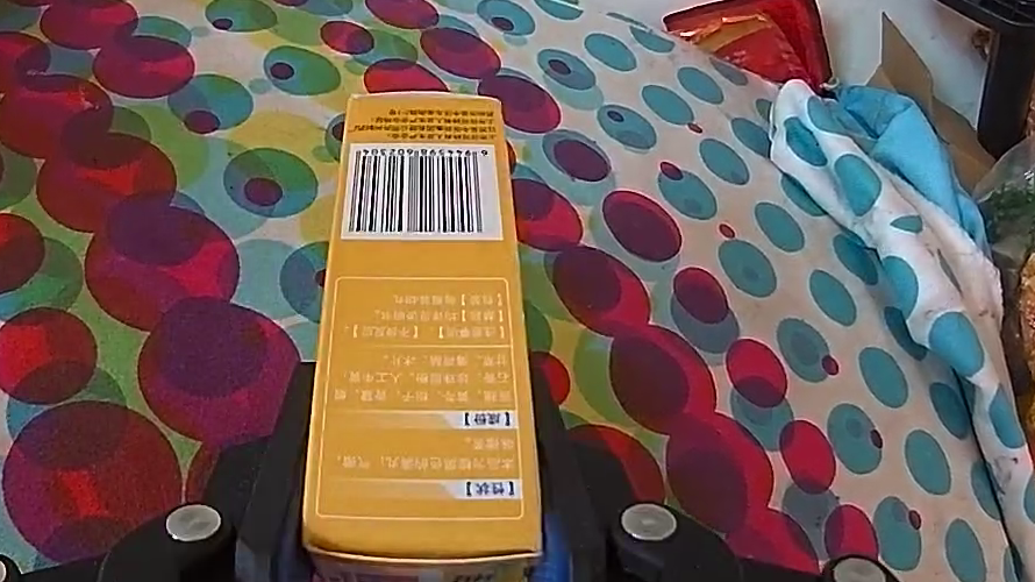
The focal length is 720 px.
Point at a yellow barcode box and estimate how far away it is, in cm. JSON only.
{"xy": [422, 505], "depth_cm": 7.9}
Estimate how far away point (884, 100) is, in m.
0.29
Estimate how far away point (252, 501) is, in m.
0.08
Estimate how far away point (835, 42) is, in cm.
30.7
